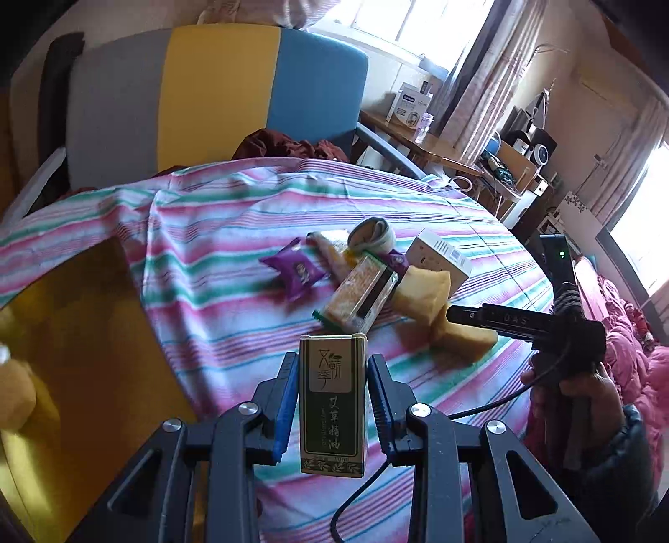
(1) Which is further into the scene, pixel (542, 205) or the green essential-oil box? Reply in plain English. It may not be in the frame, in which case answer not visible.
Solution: Pixel (542, 205).
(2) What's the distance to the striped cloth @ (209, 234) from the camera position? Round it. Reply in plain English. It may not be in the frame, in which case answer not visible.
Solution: Around 29 cm.
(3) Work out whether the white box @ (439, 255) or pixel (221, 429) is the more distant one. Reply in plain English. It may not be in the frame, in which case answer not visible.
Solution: I think the white box @ (439, 255).
